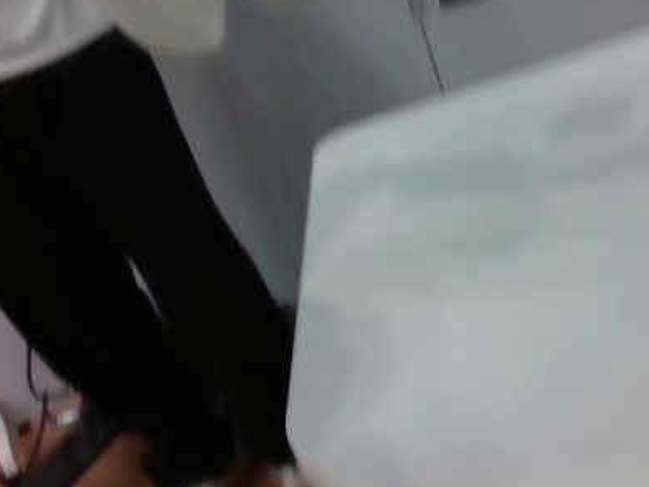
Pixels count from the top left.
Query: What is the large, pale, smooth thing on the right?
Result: It looks like a blurry white panel or tabletop with a rounded corner.
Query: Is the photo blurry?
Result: Yes, quite blurry.
Query: Could you check which is nearer to the camera, pixel (273, 184) or the person at pixel (43, 207)?
Result: The person at pixel (43, 207)
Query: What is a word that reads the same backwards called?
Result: A palindrome
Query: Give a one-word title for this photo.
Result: Standing
